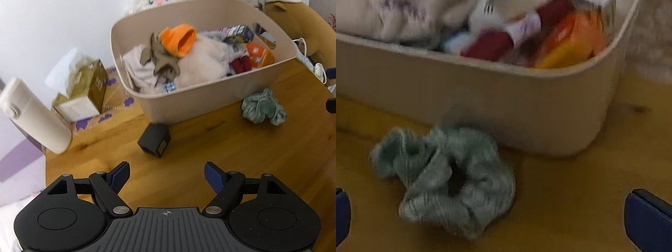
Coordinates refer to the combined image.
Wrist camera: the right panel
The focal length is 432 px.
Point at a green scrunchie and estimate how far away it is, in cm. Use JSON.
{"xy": [448, 178], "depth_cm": 24.0}
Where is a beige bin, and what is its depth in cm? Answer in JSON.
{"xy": [472, 97], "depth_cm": 23.8}
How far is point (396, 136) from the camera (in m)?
0.249
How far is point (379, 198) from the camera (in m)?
0.280
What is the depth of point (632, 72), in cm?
35.5
